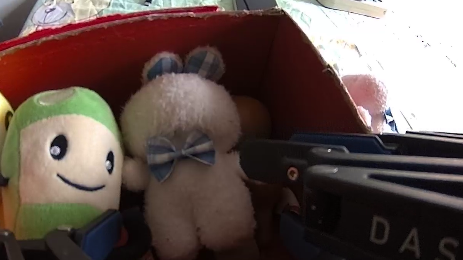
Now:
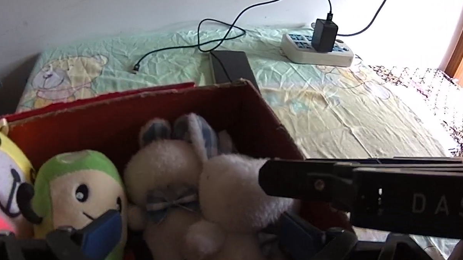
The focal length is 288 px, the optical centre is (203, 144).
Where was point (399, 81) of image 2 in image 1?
[428, 45]
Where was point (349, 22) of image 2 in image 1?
out of view
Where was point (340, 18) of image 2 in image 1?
out of view
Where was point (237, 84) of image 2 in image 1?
[271, 13]
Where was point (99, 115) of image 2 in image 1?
[93, 44]
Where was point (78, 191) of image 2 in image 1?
[54, 144]
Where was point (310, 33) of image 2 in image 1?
out of view
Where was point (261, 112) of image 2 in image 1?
[301, 50]
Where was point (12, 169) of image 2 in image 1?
out of view
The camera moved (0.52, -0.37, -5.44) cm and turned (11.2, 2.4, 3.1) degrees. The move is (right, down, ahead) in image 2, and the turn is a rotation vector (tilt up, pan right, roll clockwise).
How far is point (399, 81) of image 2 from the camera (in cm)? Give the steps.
Same point in image 1: (428, 45)
Lens distortion: too large to triangulate
Depth: about 84.9 cm
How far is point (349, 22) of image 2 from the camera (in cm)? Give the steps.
Same point in image 1: out of view, so can't triangulate
Depth: about 75.6 cm
